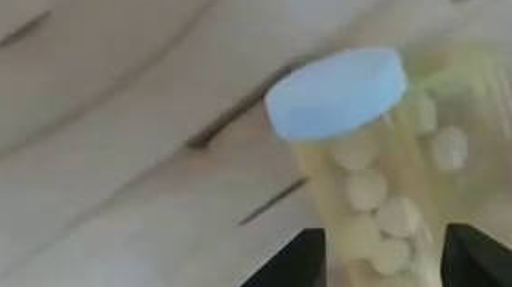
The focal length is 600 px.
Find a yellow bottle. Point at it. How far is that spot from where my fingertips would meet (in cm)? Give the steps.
Where the fingertips would meet: pixel (390, 252), depth ≈ 10.9 cm
Yellow bottle: pixel (339, 107), depth ≈ 11.3 cm
Ahead = object depth − fingertip depth = 11.3 − 10.9 = 0.4 cm
Right of the fingertips ≈ -0.9 cm
Down from the fingertips ≈ -2.6 cm
Straight-line distance = √(ahead² + right² + down²) = √(0.4² + (-0.9)² + (-2.6)²) = 2.8 cm
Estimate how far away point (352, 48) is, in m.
0.129
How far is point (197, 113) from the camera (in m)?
0.124
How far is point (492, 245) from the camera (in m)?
0.096
